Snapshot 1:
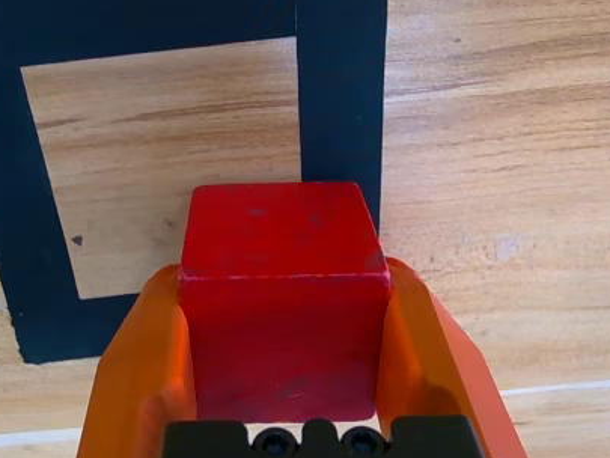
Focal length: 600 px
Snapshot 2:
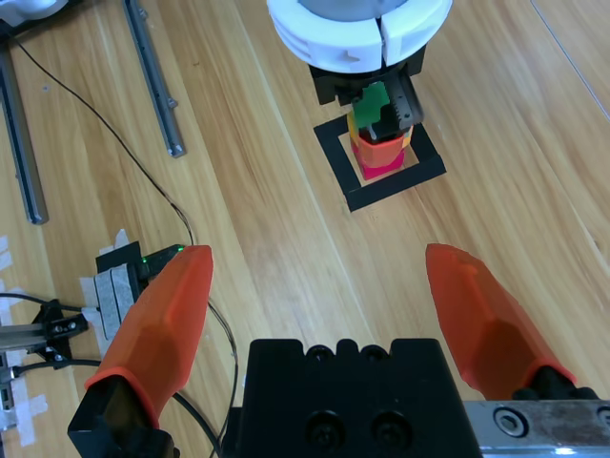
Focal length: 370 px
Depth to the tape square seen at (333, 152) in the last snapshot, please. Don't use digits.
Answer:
Thirty-nine centimetres
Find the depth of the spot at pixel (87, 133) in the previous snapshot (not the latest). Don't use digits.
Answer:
Fourteen centimetres
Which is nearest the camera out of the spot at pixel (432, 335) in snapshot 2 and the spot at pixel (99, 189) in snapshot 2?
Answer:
The spot at pixel (432, 335) in snapshot 2
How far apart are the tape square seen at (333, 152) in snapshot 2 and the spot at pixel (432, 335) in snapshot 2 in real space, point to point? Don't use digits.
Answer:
Twenty-one centimetres
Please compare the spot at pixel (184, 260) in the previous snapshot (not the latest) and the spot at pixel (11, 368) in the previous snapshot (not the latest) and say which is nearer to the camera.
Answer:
The spot at pixel (184, 260) in the previous snapshot (not the latest)
